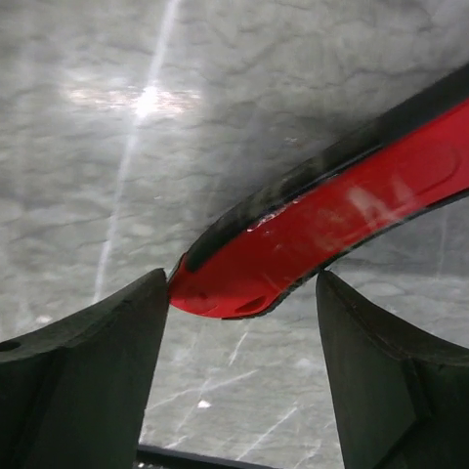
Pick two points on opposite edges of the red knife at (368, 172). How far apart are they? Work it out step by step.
Actual span: about 3.1 cm
Opposite edges: (346, 134), (399, 224)
Apparent span = sqrt((399 - 346)^2 + (224 - 134)^2) = 104 px
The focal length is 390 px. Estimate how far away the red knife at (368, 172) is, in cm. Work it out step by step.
Distance from the camera = focal length * actual span / apparent span = 390 * 3.1 / 104 = 11.6 cm
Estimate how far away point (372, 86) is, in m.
0.114
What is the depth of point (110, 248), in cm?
17.1
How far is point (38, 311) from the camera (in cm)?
20.7
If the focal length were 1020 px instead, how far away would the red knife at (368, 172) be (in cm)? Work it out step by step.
Distance from the camera = focal length * actual span / apparent span = 1020 * 3.1 / 104 = 30.4 cm
